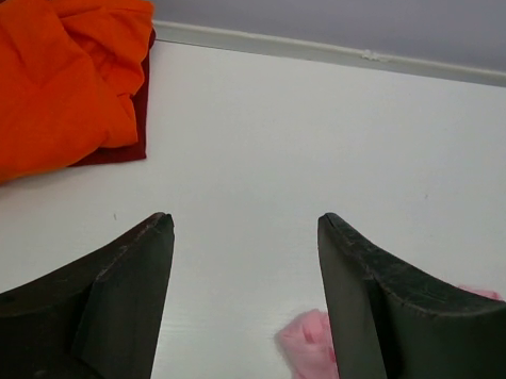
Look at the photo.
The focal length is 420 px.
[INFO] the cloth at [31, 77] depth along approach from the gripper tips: 26.5cm
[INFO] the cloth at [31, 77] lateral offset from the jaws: Left by 23.2cm
